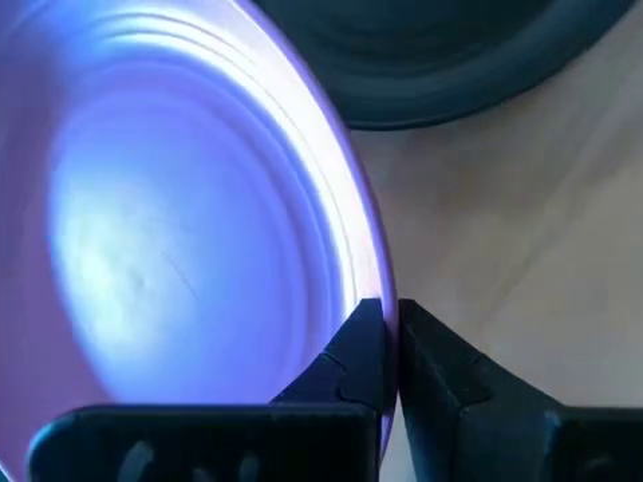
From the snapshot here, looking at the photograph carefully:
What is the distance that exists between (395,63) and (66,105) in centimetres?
11.8

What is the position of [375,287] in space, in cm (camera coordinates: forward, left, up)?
(10.1, -1.3, -1.1)

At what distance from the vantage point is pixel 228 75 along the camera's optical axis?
122mm

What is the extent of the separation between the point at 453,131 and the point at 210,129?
9.4 cm

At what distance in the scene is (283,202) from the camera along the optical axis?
0.415ft

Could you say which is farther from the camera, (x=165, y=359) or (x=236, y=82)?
(x=165, y=359)

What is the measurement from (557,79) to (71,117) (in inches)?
6.93

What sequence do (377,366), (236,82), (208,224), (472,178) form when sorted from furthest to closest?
(472,178) > (208,224) > (236,82) > (377,366)

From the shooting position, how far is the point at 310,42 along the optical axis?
0.18 metres

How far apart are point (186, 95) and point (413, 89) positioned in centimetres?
7.9

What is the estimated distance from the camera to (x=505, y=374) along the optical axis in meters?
0.07

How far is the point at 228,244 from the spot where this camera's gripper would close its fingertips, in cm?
6.0

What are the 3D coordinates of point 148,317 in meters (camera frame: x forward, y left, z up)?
(0.157, 0.061, -0.027)

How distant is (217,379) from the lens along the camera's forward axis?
0.15m

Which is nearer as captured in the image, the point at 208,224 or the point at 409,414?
the point at 409,414

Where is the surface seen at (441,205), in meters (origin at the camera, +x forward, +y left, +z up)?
(0.174, -0.049, 0.015)

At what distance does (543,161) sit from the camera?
0.526 feet

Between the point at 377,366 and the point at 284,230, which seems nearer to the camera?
the point at 377,366

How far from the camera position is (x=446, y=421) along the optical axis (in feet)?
0.21

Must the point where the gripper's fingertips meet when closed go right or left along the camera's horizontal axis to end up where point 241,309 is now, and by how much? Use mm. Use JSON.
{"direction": "left", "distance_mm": 44}

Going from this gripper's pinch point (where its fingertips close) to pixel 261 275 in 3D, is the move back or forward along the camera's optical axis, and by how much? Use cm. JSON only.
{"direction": "forward", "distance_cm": 2.8}

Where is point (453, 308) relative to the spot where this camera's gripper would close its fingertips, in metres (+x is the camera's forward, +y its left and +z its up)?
(0.068, -0.036, -0.008)

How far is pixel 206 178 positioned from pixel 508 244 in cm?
11.5

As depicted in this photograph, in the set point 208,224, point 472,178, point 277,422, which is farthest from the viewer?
point 472,178

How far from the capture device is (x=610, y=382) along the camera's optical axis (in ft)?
0.52

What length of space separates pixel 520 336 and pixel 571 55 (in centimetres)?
10.5

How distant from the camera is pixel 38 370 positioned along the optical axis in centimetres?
17.2
